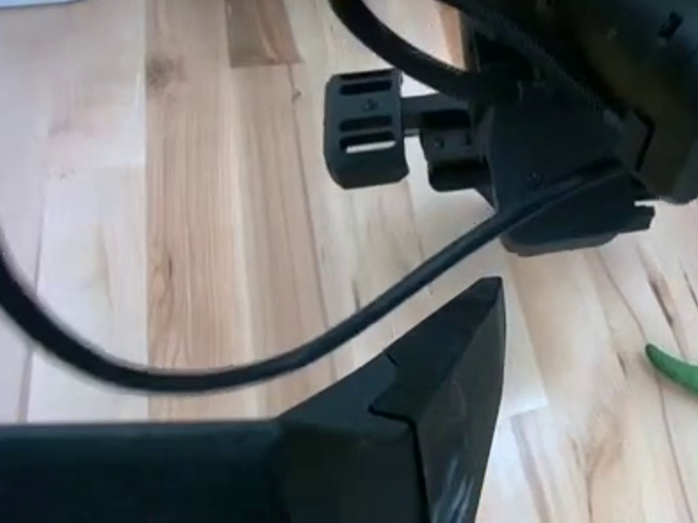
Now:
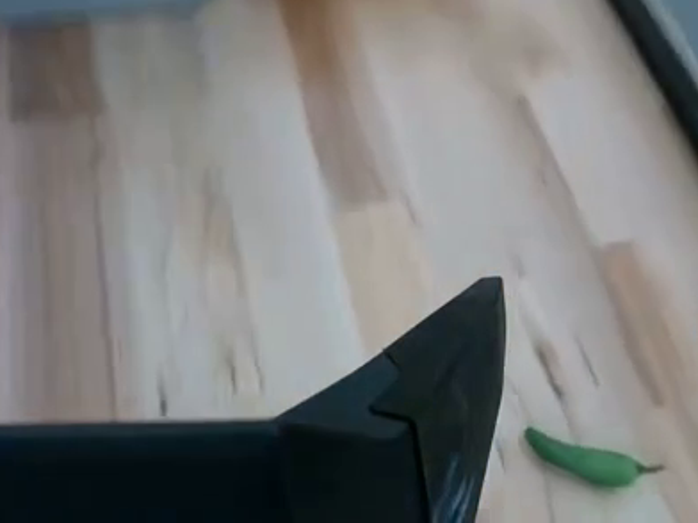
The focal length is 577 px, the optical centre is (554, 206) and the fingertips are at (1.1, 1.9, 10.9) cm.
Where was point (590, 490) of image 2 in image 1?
[696, 401]
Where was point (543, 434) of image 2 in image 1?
[660, 350]
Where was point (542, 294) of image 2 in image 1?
[658, 239]
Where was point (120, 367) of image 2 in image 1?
[325, 280]
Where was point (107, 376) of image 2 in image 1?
[317, 287]
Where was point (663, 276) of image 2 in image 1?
out of view
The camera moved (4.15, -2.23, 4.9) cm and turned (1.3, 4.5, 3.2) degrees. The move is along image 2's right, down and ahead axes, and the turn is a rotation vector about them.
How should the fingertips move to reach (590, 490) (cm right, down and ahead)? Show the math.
Same point in image 1: (696, 401)
Lens distortion: small
Corrected for the turn = (696, 401) rotated by (-1.3, -4.5, -3.2) degrees = (661, 405)
Parallax in y = 405 - 490 = -85 px
Pixels from centre = 405 - 206 = 199 px
Depth = (focal length * move down - pixels from centre * move ahead) / parallax = (577 * (-2.23) - 199 * 4.9) / (-85) = (-1286.71 - 975.1) / (-85) = -2261.81 / (-85) = 26.6 cm
Right of the camera = (x - centre x) * depth / focal length = (590 - 554) * 26.6 / 577 = 1.7 cm
Down from the camera = (y - centre y) * depth / focal length = (490 - 206) * 26.6 / 577 = 13.1 cm
Offset = (right, down, depth) - fingertips = (1.7, 13.1, 26.6) - (1.1, 1.9, 10.9) = (0.6, 11.2, 15.7) cm
Would closing now pinch that exact spot? no
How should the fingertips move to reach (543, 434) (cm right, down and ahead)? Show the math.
Same point in image 1: (660, 350)
Lens distortion: small
Corrected for the turn = (660, 350) rotated by (-1.3, -4.5, -3.2) degrees = (622, 357)
Parallax in x = 622 - 543 = 79 px
Pixels from centre = 622 - 554 = 68 px
Depth = (focal length * move right - pixels from centre * move ahead) / parallax = (577 * 4.15 - 68 * 4.9) / 79 = (2394.55 - 333.2) / 79 = 2061.35 / 79 = 26.1 cm
Right of the camera = (x - centre x) * depth / focal length = (543 - 554) * 26.1 / 577 = -0.5 cm
Down from the camera = (y - centre y) * depth / focal length = (434 - 206) * 26.1 / 577 = 10.3 cm
Offset = (right, down, depth) - fingertips = (-0.5, 10.3, 26.1) - (1.1, 1.9, 10.9) = (-1.6, 8.4, 15.2) cm
Would closing now pinch that exact spot? no
